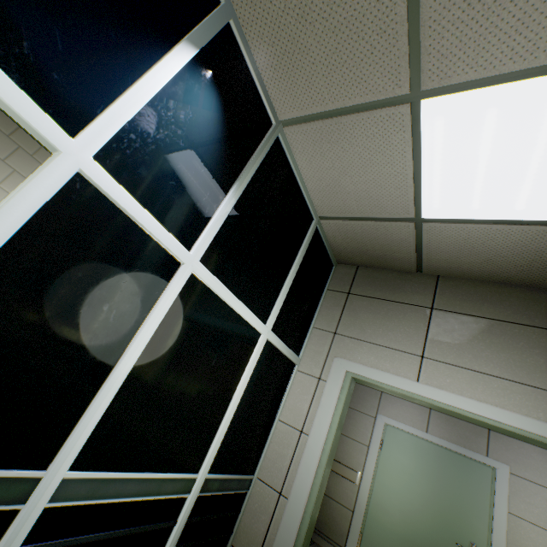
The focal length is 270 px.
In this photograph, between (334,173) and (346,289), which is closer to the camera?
(334,173)

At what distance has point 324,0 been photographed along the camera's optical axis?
1.35 meters

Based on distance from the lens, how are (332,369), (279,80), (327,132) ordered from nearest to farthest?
(279,80) < (327,132) < (332,369)

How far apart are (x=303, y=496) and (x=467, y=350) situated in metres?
1.79

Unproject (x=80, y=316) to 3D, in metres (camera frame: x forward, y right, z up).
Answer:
(1.12, -0.79, -0.18)

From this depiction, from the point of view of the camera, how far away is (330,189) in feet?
7.79

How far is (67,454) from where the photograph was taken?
3.69 feet

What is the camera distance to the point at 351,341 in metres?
2.75

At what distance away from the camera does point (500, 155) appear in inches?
63.3

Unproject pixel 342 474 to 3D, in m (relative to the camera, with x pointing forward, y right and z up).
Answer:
(4.73, 1.19, -3.48)

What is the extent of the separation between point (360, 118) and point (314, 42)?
0.50m

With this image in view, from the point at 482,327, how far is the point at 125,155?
2.87 meters

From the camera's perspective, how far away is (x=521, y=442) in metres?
4.11

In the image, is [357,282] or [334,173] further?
[357,282]

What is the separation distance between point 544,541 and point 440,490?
1164 mm

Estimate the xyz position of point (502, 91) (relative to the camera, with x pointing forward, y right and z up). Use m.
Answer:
(1.36, 1.14, 0.91)

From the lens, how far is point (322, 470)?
7.38 ft

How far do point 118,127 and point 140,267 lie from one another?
1.96ft

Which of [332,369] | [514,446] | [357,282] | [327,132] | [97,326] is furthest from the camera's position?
[514,446]

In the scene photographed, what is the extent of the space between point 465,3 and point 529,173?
1.01 meters

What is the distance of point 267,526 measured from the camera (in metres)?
2.19

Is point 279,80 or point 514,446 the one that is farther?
point 514,446

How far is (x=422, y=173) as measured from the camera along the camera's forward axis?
1.91m
